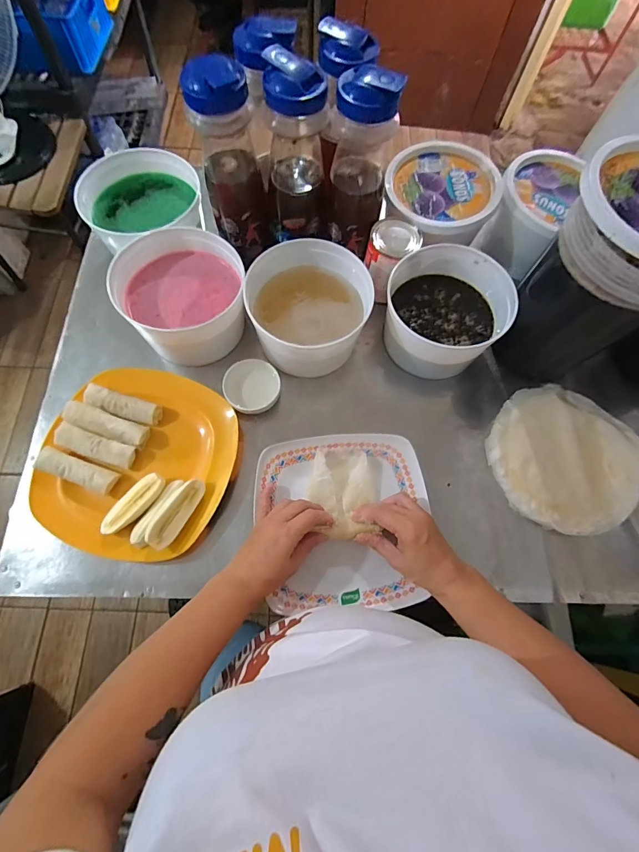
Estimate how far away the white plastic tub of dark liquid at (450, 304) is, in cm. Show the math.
Edges: (450, 244), (450, 378)
Physical size: about 19.5 cm
Size in pixels = 378 - 244 = 134 px
Focal length: about 390 px
Depth = focal length * physical size / size in pixels = 390 * 19.5 / 134 = 56.8 cm
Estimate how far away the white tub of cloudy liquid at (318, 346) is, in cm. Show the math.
Edges: (310, 238), (310, 378)
Physical size: about 19.9 cm
Size in pixels = 378 - 238 = 140 px
Depth = focal length * physical size / size in pixels = 390 * 19.9 / 140 = 55.4 cm
